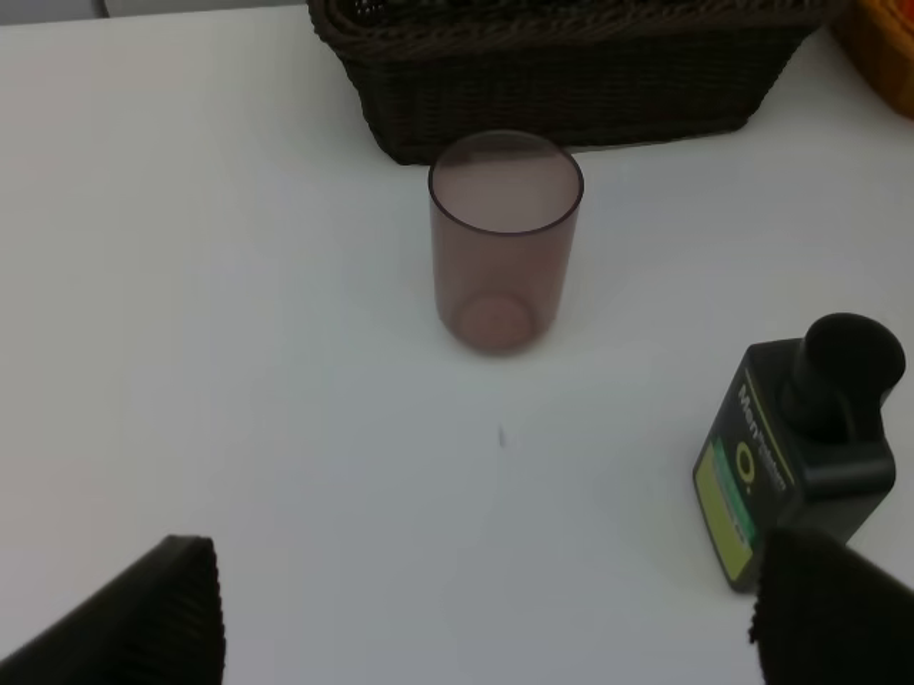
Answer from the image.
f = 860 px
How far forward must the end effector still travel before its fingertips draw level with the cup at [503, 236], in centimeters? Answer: 23.7 centimeters
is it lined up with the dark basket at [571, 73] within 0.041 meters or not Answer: no
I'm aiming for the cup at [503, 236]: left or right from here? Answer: right
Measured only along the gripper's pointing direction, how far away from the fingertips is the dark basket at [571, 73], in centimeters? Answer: 38.9 centimeters
